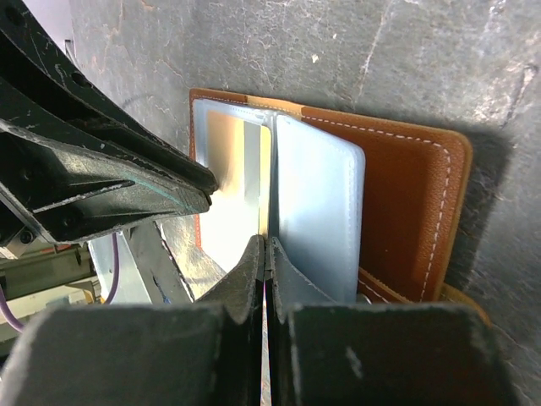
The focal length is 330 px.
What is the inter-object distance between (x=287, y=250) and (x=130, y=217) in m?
0.084

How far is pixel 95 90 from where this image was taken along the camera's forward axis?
15.7 cm

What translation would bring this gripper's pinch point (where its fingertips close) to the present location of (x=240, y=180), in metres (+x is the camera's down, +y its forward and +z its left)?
(-0.029, 0.010, 0.012)

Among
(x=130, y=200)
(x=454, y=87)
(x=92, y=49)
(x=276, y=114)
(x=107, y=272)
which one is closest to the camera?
(x=454, y=87)

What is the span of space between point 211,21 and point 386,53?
0.357 ft

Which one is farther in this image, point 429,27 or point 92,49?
point 92,49

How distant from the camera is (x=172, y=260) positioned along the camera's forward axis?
1.002 feet

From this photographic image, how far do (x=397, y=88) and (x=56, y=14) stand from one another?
0.660m

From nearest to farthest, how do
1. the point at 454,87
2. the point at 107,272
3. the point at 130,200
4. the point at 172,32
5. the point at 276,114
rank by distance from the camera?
the point at 454,87 → the point at 276,114 → the point at 130,200 → the point at 172,32 → the point at 107,272

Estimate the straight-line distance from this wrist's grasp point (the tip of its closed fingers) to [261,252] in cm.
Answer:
2.8

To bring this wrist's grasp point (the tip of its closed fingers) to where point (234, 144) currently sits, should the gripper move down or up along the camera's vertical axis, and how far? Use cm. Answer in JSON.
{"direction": "up", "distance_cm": 4.6}

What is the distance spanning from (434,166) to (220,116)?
0.107 m

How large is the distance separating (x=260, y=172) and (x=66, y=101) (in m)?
0.093

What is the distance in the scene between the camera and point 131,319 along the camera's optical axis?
0.109 feet

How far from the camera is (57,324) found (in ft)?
0.108

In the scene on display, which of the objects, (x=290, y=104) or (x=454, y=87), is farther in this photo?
(x=290, y=104)

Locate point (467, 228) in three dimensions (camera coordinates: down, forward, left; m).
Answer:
(0.006, 0.086, -0.052)

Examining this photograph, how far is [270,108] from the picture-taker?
14.0 cm

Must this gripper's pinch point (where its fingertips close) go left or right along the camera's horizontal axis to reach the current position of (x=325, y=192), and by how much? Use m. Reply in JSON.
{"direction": "right", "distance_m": 0.020}

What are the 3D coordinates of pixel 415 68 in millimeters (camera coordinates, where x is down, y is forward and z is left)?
(-37, 89, -40)

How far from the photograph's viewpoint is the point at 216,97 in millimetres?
176

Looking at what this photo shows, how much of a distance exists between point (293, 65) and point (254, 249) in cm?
7.2

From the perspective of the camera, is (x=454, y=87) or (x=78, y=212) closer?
(x=454, y=87)

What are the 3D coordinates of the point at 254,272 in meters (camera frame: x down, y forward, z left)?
(0.021, 0.100, 0.004)

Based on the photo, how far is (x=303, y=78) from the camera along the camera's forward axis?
0.124 meters

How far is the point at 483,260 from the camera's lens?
84mm

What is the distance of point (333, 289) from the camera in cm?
10.8
